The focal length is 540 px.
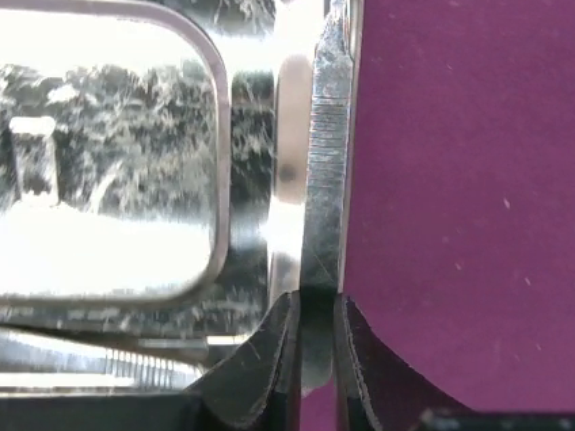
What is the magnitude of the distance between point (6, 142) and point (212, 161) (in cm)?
6.0

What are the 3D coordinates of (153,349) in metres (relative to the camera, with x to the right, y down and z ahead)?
(-0.045, 0.045, 0.182)

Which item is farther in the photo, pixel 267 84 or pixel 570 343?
pixel 570 343

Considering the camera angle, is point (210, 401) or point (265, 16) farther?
point (265, 16)

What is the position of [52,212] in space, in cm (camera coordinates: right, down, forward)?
(-7.2, -0.1, 16.8)

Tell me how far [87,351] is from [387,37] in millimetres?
140

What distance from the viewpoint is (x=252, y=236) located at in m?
0.173

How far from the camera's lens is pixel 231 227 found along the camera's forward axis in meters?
0.172

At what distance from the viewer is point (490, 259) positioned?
0.180m

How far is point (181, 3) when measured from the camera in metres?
0.154

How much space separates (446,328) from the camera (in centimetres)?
18.6

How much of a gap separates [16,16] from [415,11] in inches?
4.42

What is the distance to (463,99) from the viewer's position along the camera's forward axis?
165 mm

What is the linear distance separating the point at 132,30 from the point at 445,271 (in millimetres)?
124

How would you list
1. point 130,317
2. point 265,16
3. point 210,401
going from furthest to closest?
point 130,317
point 265,16
point 210,401

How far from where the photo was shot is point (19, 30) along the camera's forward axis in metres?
0.154

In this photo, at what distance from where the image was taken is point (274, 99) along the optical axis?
0.162m

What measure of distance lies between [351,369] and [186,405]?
5.9cm

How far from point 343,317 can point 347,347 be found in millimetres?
20

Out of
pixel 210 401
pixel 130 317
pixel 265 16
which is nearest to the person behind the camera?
pixel 210 401

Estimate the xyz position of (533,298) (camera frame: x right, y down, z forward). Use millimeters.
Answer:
(89, 30, 185)

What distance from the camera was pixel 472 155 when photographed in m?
0.170
